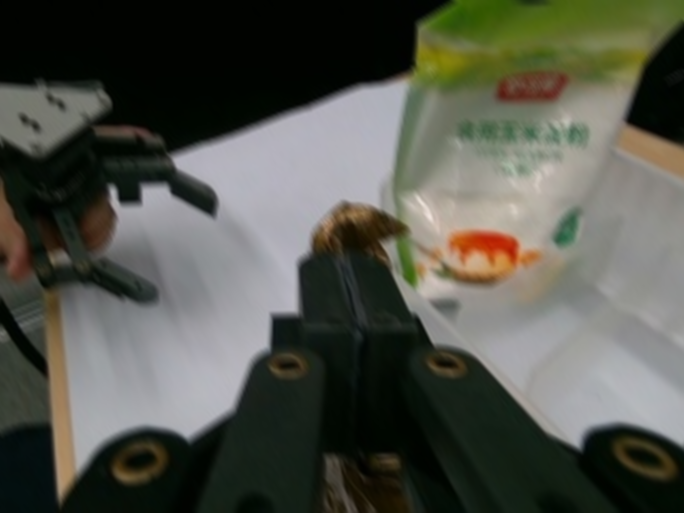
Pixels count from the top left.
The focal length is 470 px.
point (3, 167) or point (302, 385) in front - point (302, 385)
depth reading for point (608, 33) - 24.7 centimetres
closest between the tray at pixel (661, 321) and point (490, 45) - point (490, 45)
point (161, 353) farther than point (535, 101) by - 5.7 centimetres
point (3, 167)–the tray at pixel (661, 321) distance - 42.5 centimetres
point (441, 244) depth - 29.2 centimetres
